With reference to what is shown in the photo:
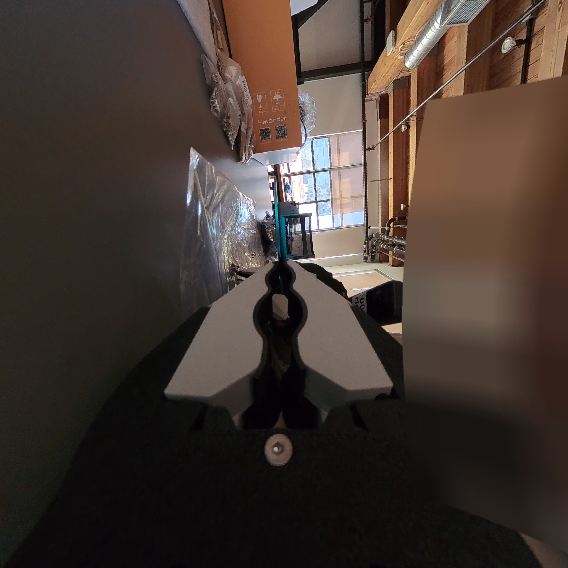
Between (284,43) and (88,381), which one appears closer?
(88,381)

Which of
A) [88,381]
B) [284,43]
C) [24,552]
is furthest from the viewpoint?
[284,43]

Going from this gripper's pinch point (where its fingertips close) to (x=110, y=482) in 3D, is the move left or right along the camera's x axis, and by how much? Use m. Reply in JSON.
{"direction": "left", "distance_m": 0.034}

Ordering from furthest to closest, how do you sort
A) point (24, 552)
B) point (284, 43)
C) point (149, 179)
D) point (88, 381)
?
point (284, 43), point (149, 179), point (88, 381), point (24, 552)

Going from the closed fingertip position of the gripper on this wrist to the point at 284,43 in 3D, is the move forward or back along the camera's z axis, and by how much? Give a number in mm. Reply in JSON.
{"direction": "forward", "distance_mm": 163}

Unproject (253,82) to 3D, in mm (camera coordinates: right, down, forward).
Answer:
(-42, -280, 333)

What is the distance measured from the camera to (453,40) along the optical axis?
3534mm

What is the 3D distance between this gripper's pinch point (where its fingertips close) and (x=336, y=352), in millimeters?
86

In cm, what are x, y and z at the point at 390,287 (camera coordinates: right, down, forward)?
(11.3, 0.4, 25.3)

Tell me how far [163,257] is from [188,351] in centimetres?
5.4

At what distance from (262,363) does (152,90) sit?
0.138m

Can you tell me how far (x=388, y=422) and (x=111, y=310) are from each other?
87 mm

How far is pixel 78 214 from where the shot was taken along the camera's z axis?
2.70 inches

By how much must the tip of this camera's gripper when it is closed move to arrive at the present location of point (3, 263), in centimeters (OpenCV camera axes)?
(-5.9, 1.0, -10.3)

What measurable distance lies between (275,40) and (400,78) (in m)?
6.320

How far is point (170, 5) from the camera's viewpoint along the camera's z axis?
147 mm

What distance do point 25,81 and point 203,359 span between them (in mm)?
83

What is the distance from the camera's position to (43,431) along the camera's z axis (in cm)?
5.4

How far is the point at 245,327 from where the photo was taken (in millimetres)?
85

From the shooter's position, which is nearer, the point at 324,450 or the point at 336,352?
the point at 324,450

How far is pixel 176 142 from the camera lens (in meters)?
0.135

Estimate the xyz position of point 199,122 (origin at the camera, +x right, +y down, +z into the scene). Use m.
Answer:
(-0.063, -0.120, 0.178)

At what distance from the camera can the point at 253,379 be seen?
0.225 feet

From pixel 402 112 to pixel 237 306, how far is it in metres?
6.554

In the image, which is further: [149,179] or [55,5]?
[149,179]

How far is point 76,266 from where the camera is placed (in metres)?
0.066

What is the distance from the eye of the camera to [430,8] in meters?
3.180
